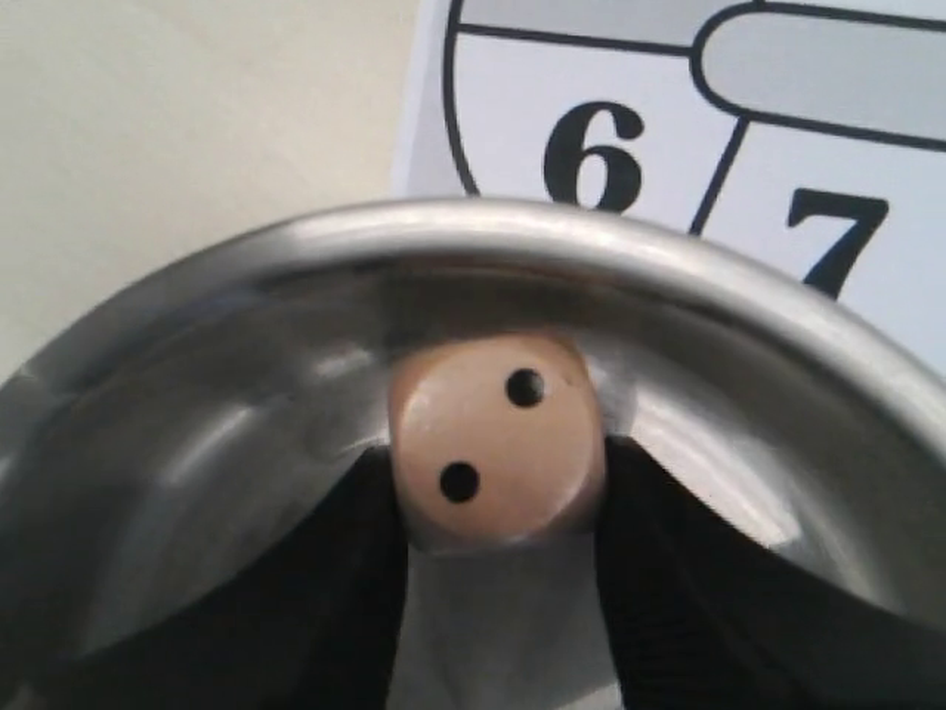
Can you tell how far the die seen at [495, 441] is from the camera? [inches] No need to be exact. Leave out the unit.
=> 4
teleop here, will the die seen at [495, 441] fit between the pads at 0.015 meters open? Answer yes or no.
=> No.
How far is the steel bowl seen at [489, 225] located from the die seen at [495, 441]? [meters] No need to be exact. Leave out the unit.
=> 0.03
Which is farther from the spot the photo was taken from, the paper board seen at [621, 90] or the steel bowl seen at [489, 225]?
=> paper board
